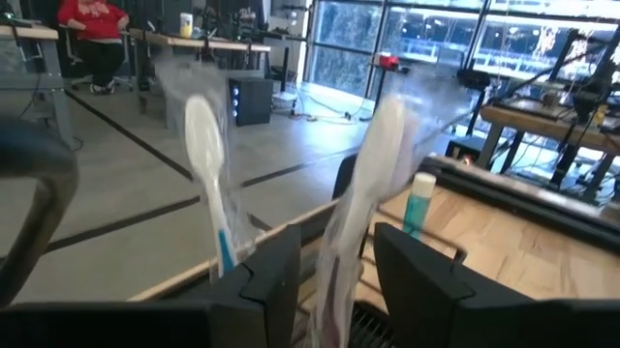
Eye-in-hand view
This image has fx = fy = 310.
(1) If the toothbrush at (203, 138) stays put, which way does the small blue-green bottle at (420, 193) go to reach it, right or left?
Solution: Left.
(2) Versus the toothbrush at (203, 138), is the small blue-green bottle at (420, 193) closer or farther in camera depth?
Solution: Farther.
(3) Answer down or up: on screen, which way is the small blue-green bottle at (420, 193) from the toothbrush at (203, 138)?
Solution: Down.
